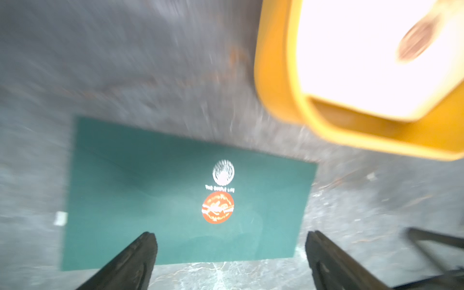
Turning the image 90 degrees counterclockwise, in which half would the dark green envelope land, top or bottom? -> Bottom.
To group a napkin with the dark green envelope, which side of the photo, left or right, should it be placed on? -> Left.
